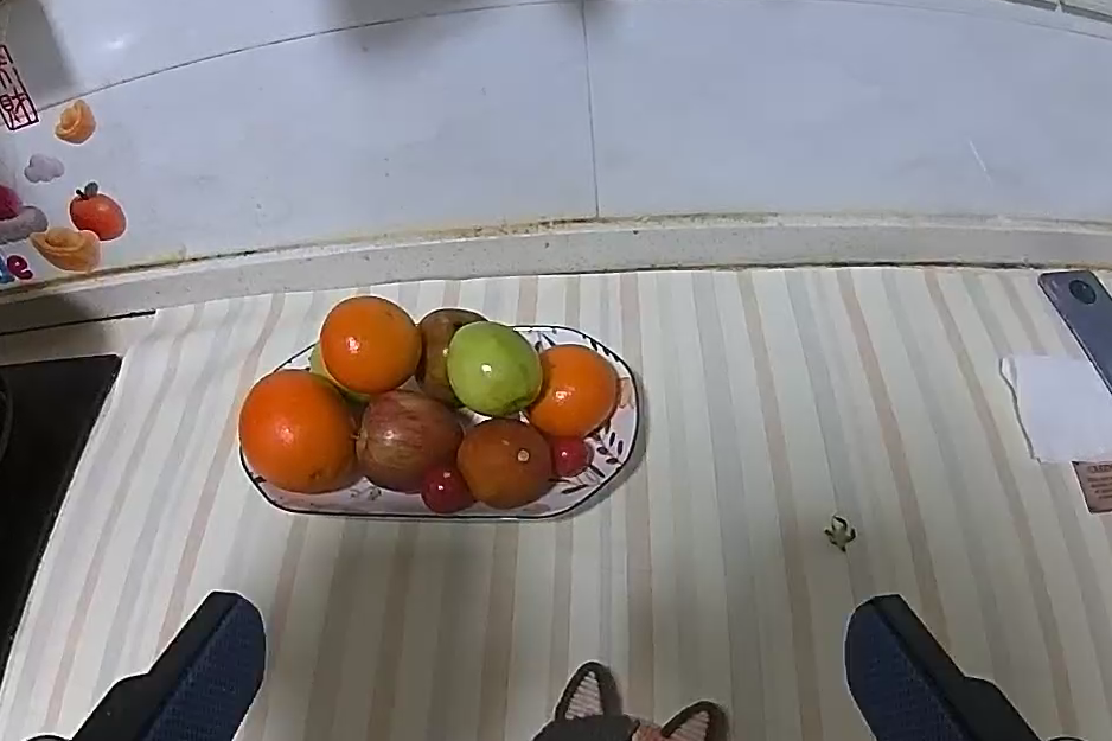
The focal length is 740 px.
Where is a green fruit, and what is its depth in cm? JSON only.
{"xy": [494, 372], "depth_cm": 41.7}
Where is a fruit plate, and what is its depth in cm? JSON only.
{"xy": [613, 447], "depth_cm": 46.0}
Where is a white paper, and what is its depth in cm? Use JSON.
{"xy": [1067, 409], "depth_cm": 45.5}
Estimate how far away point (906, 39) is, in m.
0.424
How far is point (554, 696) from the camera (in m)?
0.382
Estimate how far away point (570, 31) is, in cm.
44.3
